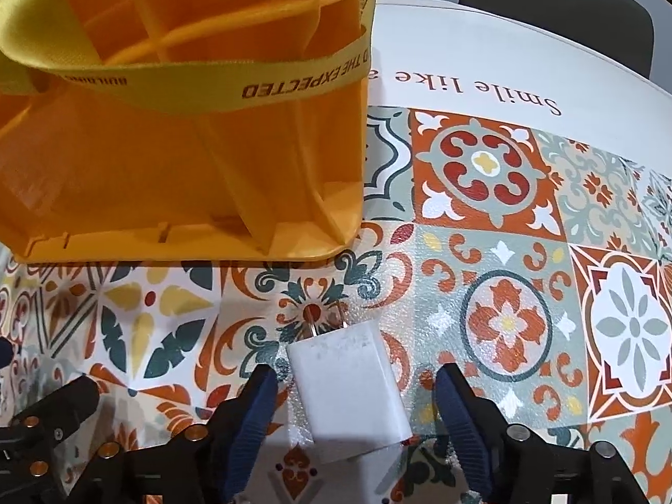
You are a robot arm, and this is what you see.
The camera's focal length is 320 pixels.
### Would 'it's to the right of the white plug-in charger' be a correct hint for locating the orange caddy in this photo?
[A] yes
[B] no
[B] no

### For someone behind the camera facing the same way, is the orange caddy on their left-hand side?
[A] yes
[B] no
[A] yes

